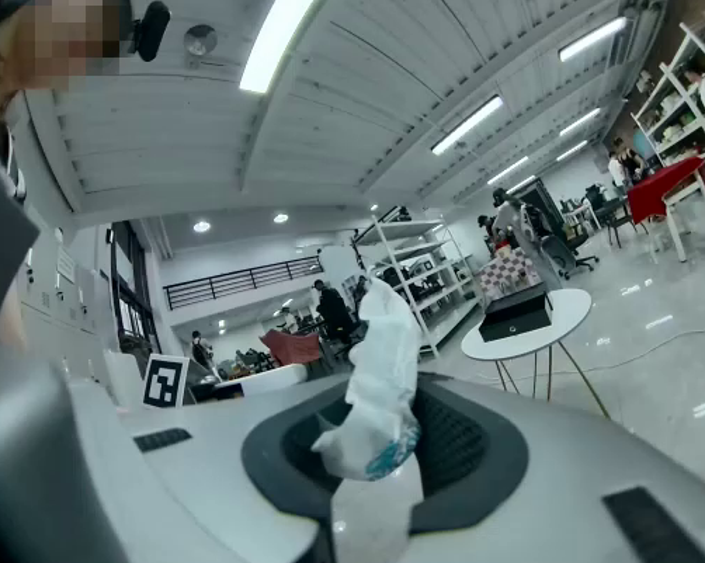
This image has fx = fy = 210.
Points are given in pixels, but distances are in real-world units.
What distance is there between pixel (332, 176) and pixel (516, 369)? Tell me briefly.
Answer: It's about 3.47 metres.
Find which of pixel (461, 362) and pixel (539, 381) lies farther from the camera. Tell me briefly.
Answer: It would be pixel (461, 362).
Guess how far pixel (375, 134) is from the lens. Tell me briefly.
Answer: 2.52 metres or so.
Tell me the distance between pixel (461, 362) and pixel (375, 134). Tell me briefly.
Answer: Estimated: 3.12 metres.
Depth reading at pixel (332, 176)? Tell me briefly.
Answer: Estimated at 3.19 metres.
Which one is closer up, pixel (561, 395) or pixel (516, 369)? Tell me briefly.
Answer: I'd say pixel (561, 395).
